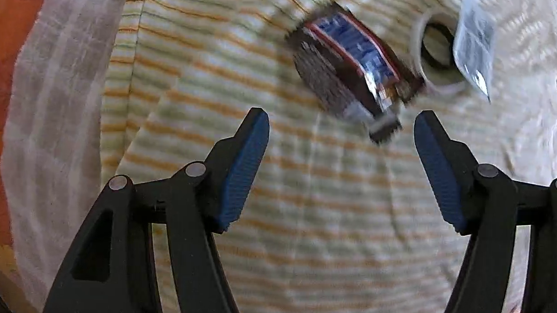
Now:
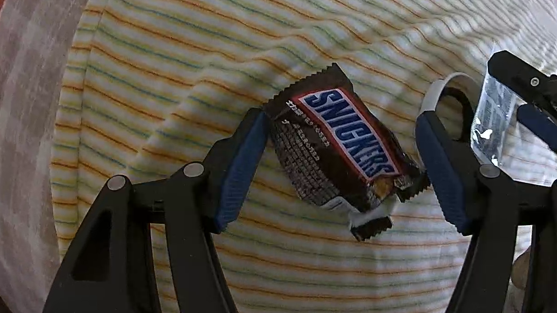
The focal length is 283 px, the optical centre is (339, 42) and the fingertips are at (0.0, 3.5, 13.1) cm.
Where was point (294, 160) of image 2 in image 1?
[314, 74]
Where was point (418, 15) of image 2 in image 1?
out of view
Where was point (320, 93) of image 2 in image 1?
[328, 16]
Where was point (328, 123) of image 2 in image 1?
[338, 43]
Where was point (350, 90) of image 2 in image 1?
[351, 16]
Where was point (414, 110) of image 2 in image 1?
[403, 38]
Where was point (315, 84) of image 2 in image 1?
[324, 15]
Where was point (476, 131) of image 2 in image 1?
[460, 61]
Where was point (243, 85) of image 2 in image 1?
[271, 14]
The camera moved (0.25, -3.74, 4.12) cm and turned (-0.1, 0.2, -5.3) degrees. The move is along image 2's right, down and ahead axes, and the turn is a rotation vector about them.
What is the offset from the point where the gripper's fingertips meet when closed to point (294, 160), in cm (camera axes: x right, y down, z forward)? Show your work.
In image 1: (314, 74)
Lens distortion: too large to triangulate
Depth ~ 11.1 cm
Right of the camera ~ -1.9 cm
Down from the camera ~ 5.0 cm
From the fingertips = (right, down, depth) - fingertips = (-1.9, 5.0, 11.1) - (0.0, 3.5, 13.1) = (-1.9, 1.5, -2.0) cm
Would closing now pinch that exact spot? yes
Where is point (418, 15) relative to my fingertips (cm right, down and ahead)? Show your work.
In image 1: out of view, so can't triangulate
Depth ~ 17.9 cm
Right of the camera = (x - centre x) * depth / focal length = (418 - 339) * 17.9 / 283 = 5.0 cm
Down from the camera = (y - centre y) * depth / focal length = (15 - 42) * 17.9 / 283 = -1.7 cm
From the fingertips = (right, down, depth) - fingertips = (5.0, -1.7, 17.9) - (0.0, 3.5, 13.1) = (5.0, -5.2, 4.8) cm
Would closing now pinch that exact spot? no
